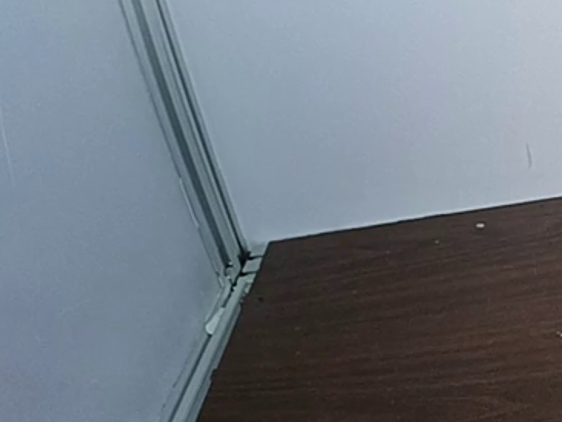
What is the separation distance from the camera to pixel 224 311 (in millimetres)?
425

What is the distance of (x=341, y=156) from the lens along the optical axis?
477mm

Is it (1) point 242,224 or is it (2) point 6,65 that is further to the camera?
(1) point 242,224

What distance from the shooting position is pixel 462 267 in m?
0.378

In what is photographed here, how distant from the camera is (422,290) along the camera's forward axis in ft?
1.201

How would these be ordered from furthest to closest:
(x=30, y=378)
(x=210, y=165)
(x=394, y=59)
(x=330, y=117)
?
(x=210, y=165), (x=330, y=117), (x=394, y=59), (x=30, y=378)

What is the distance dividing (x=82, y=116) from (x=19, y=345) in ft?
0.541

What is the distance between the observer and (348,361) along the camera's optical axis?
32.1 cm

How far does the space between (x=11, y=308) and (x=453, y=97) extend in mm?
378

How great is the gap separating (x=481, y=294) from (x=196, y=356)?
0.729 feet

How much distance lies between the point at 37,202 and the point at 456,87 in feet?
1.127

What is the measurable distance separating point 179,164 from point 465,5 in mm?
289

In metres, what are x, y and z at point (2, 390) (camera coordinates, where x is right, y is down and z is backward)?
(-0.148, 0.090, -0.233)

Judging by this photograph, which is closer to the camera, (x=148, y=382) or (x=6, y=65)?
(x=6, y=65)

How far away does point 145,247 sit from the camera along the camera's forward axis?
39.3cm

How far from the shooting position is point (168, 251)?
1.392 ft

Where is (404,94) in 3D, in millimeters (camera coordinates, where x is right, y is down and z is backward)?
(107, -103, -440)

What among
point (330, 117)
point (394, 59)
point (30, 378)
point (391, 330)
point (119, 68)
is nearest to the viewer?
point (30, 378)

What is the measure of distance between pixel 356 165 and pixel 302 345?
0.193m

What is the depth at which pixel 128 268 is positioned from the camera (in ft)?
1.198

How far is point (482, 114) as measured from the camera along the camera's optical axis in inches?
16.94

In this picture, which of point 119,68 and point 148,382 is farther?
point 119,68

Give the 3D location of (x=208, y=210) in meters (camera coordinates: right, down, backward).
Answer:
(-0.070, -0.001, -0.501)
